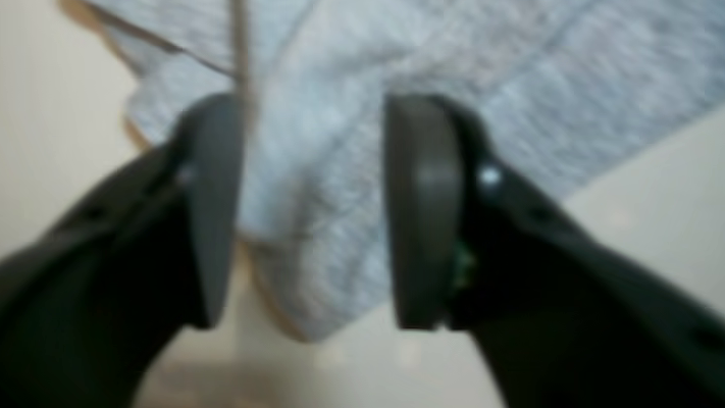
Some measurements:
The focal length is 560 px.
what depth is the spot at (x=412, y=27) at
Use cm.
18.2 centimetres
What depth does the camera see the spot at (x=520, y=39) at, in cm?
17.5 centimetres
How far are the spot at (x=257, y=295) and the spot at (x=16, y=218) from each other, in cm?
12.6 centimetres
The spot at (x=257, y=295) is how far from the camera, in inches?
9.7 inches
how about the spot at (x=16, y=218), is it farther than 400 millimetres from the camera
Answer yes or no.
no
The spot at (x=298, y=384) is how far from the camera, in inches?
10.1 inches
